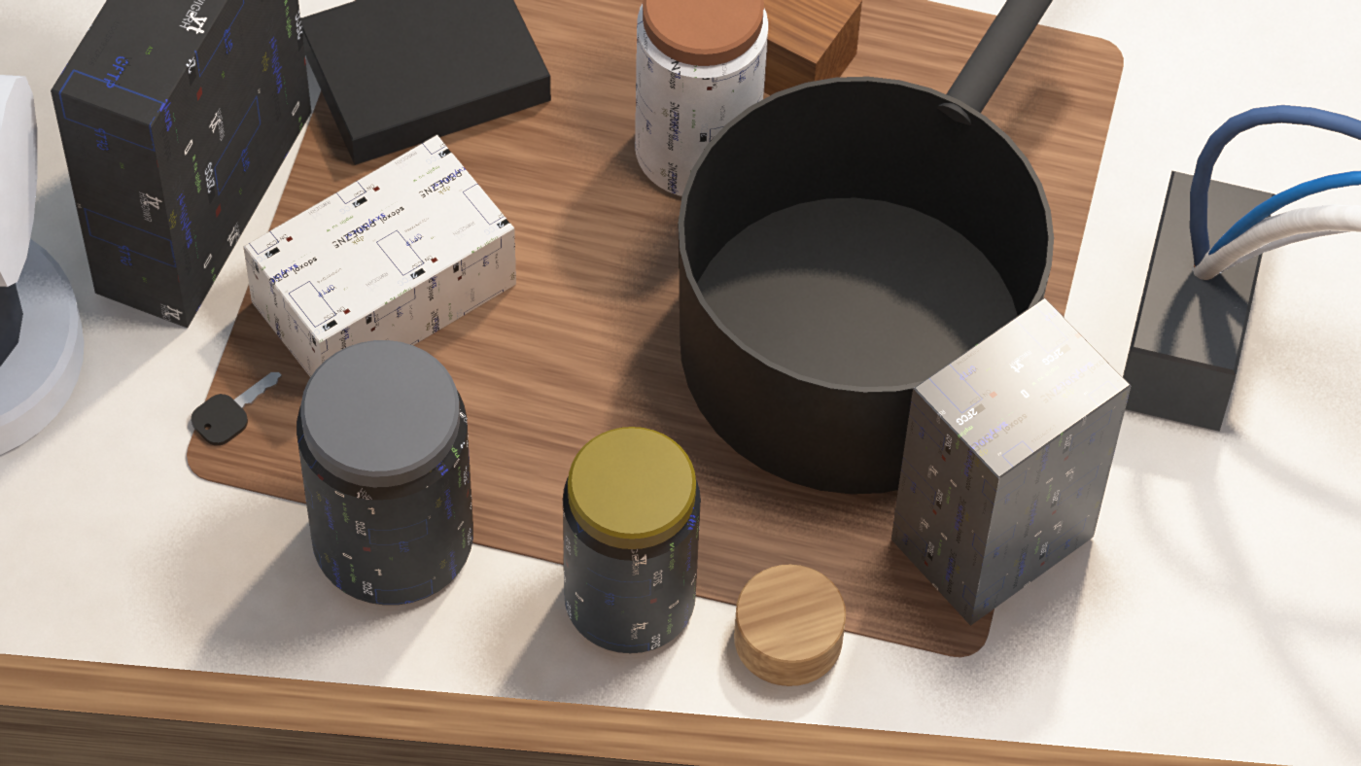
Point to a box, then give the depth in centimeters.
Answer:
(1007,460), 183.6 centimeters

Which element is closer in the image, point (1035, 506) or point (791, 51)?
point (1035, 506)

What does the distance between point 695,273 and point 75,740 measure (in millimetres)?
787

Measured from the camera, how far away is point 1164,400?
202.3cm

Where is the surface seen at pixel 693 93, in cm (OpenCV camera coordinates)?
(0.7, -15.8, 201.1)

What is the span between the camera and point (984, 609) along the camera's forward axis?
6.445 ft

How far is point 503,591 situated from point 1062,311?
1.174 ft

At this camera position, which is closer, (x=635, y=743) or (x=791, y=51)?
(x=635, y=743)

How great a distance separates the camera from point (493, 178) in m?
2.111

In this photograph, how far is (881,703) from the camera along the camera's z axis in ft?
6.392

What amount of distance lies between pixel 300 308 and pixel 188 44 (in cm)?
16.6

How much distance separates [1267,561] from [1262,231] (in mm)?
191

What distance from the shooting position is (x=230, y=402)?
79.82 inches

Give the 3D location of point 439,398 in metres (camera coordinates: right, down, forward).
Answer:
(-0.122, 0.008, 1.871)

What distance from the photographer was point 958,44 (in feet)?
7.103

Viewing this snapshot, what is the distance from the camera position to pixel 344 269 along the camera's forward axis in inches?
79.02

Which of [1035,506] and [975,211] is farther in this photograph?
[975,211]

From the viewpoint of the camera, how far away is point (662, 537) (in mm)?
1854
